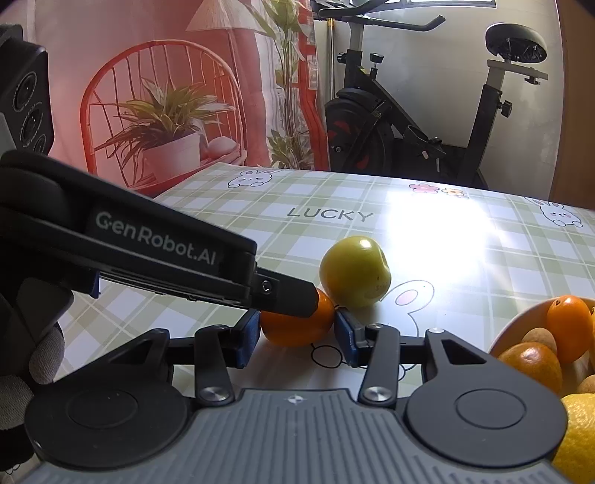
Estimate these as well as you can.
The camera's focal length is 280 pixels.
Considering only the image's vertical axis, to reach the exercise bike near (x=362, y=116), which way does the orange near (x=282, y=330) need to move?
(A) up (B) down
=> (A)
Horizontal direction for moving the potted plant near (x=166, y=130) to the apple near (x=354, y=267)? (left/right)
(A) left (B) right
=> (B)
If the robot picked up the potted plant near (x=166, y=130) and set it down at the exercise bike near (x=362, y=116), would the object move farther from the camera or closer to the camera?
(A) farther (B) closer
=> (A)
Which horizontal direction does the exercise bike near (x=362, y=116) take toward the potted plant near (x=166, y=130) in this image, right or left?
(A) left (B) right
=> (A)
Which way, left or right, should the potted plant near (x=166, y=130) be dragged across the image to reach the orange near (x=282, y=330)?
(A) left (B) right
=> (B)
